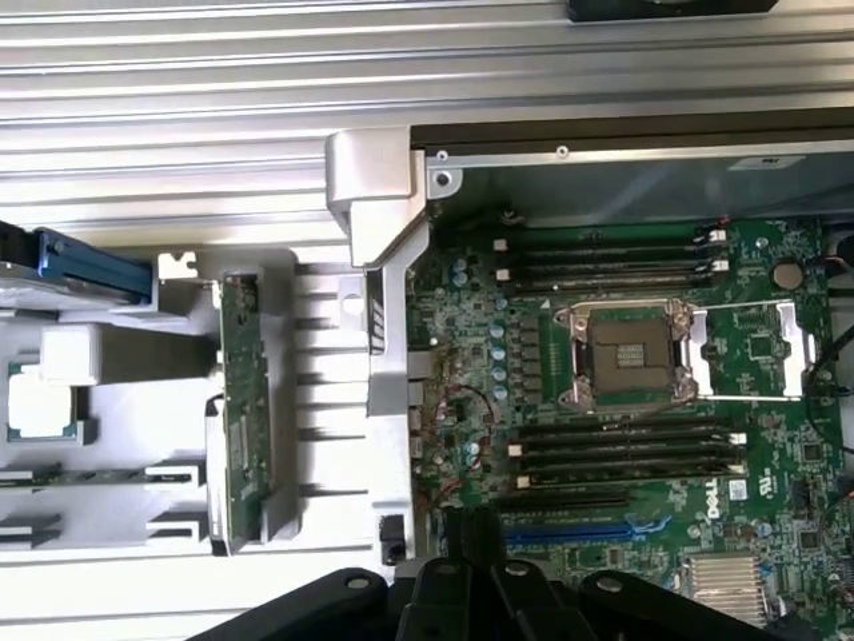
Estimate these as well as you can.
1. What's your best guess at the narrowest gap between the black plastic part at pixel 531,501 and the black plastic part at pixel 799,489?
11.2 cm.
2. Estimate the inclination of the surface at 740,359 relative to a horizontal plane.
1 degree.
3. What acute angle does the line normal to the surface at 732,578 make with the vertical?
3 degrees.
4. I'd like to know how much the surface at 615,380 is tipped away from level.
0 degrees.
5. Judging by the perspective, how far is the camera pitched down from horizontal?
85 degrees.
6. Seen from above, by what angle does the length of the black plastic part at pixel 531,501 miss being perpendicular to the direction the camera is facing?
2 degrees.
